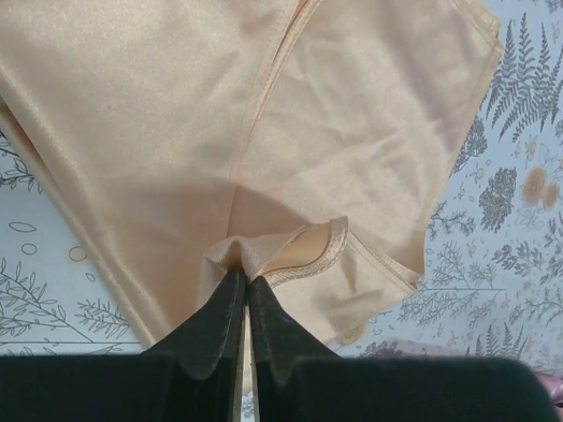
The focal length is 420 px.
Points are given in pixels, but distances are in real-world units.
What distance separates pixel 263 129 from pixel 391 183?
118mm

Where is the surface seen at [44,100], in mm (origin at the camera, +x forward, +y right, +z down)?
(166, -96, -45)

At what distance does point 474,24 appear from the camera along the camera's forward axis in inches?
12.78

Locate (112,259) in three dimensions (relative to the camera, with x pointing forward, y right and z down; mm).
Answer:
(205, -85, 24)

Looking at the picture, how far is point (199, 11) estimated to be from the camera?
0.683 feet

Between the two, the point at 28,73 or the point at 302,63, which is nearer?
the point at 28,73

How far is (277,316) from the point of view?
10.0 cm

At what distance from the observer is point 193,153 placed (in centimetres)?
22.6

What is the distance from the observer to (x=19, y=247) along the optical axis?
0.19 m

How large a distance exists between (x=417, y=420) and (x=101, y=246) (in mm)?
198

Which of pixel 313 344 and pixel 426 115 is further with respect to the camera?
pixel 426 115

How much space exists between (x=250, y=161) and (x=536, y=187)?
1.099 ft

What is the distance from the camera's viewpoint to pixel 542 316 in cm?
52.4

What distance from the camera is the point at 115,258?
205mm

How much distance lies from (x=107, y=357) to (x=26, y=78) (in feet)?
0.54

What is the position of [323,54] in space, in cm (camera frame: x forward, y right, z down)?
(25.9, 2.5, -9.4)

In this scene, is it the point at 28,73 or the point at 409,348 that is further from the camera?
the point at 409,348

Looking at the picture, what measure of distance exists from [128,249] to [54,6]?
0.11 meters

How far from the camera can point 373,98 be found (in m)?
0.29

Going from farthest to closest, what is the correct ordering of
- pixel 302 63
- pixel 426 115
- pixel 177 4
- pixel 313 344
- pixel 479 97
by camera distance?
pixel 479 97, pixel 426 115, pixel 302 63, pixel 177 4, pixel 313 344

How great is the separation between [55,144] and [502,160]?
0.37m

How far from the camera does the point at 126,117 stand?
7.77 inches

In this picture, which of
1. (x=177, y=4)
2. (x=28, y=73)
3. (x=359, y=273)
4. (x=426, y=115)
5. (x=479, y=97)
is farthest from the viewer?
(x=479, y=97)
